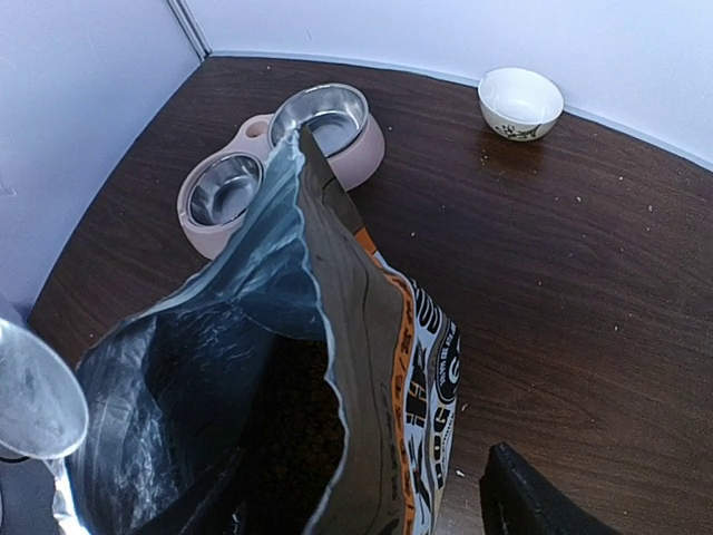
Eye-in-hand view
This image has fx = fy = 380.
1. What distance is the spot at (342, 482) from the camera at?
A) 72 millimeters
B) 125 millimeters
A
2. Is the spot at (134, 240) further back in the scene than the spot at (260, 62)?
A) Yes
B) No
B
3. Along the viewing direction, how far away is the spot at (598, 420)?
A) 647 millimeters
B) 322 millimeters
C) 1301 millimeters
B
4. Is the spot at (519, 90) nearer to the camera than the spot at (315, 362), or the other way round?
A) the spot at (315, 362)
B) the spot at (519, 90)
A
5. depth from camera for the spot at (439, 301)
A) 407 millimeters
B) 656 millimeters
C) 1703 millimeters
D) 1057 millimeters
A
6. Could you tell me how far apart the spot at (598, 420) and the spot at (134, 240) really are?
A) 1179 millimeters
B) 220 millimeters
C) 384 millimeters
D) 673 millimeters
D
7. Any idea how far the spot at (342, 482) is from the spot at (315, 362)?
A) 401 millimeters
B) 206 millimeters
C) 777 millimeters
B
